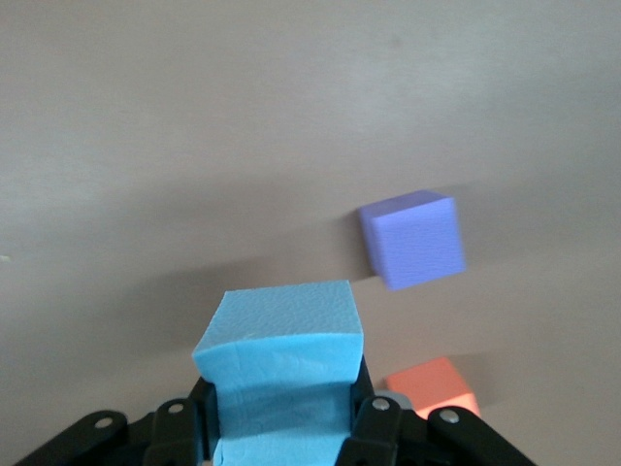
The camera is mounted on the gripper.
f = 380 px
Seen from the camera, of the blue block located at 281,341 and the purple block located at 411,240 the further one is the purple block.
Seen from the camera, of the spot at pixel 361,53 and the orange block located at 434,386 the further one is the orange block located at 434,386.
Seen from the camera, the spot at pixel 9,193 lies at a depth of 31 cm.
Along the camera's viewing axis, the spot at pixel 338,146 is 32 cm out.
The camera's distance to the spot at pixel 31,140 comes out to 30 cm.
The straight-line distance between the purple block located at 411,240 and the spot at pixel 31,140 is 31 cm.
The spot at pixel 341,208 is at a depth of 33 cm.
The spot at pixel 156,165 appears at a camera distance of 31 cm.
